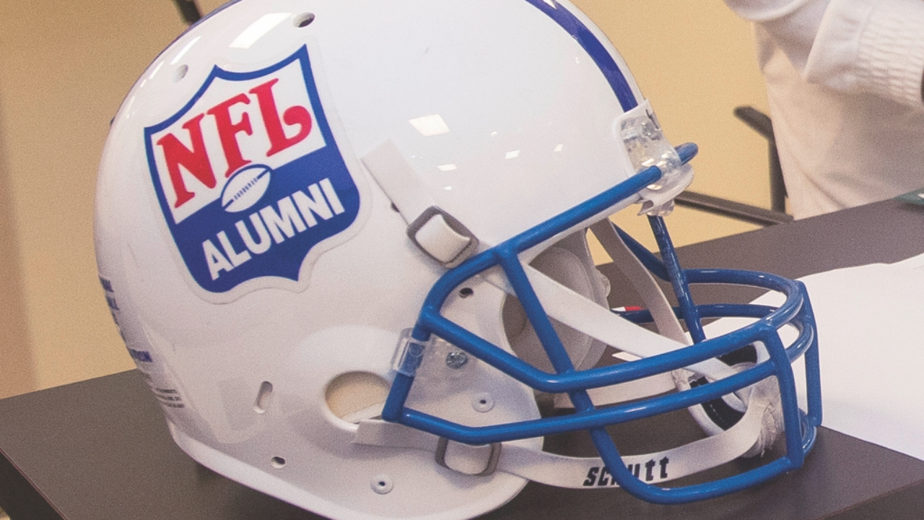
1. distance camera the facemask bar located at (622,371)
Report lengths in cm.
56.4
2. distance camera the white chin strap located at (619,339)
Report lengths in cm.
58.2
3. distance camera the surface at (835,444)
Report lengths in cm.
63.0
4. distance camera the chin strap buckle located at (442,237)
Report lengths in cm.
57.4
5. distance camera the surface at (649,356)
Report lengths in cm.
58.3
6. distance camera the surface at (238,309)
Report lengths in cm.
59.4
